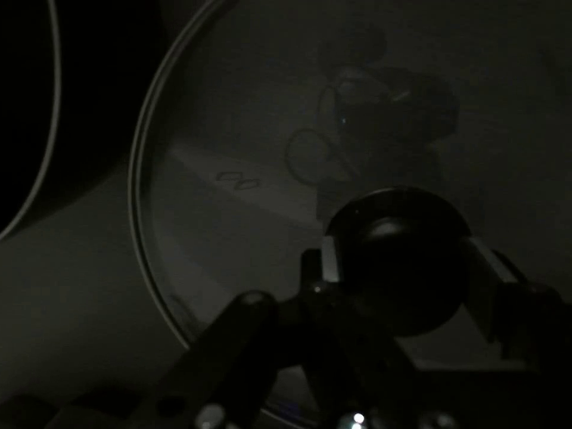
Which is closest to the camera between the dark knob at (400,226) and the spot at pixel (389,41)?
the dark knob at (400,226)
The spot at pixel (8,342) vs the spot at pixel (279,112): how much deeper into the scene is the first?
around 146 mm
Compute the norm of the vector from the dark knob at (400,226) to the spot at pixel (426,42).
around 119 mm
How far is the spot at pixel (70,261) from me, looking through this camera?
around 344 mm
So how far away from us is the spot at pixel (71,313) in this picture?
around 366 mm
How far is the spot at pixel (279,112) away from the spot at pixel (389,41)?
around 72 mm
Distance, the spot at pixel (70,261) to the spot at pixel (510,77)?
around 324 mm
